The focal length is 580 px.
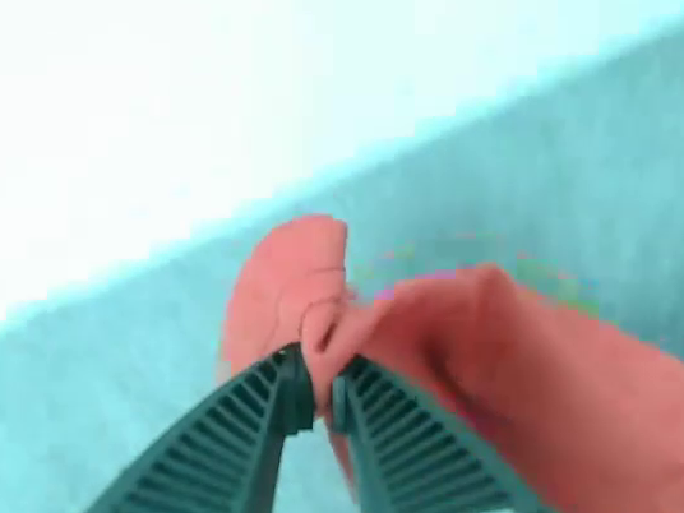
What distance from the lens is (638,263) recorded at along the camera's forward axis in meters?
0.328

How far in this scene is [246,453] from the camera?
0.096 meters

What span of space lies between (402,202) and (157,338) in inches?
6.48

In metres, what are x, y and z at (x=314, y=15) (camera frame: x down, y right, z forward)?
(-0.157, -0.018, 0.379)

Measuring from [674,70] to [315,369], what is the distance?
35.2 centimetres

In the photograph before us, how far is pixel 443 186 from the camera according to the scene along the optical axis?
35.2 centimetres

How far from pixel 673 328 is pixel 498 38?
0.676 ft

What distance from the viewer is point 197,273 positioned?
0.346 m

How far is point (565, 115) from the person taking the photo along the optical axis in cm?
36.2

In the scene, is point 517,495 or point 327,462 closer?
point 517,495

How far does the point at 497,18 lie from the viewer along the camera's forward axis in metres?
0.381

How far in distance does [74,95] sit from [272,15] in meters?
0.137

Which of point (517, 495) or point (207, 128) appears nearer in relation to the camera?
point (517, 495)

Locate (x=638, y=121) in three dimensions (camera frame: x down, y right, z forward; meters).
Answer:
(-0.083, 0.182, 0.357)

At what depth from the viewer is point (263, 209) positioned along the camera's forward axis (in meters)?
0.357

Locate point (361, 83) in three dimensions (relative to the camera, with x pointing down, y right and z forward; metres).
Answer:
(-0.112, 0.013, 0.377)

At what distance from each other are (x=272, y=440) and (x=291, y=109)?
0.982ft

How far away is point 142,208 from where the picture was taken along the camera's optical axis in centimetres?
36.6

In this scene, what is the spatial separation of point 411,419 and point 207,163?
29.8 centimetres

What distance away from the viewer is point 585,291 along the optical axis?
0.325 m

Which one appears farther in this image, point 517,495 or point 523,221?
point 523,221
